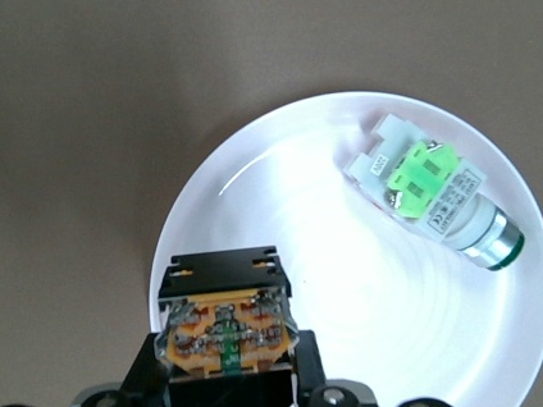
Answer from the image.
farther object (the spot at (204,323) | the spot at (74,362)): the spot at (74,362)
distance camera to the spot at (320,46): 9 in
straight-line distance the spot at (187,39) to the spot at (204,323): 5 in
sensor-to-spot at (187,39) distance: 9 in
depth at the spot at (89,109): 9 in
the spot at (149,3) depth (from camera): 8 in
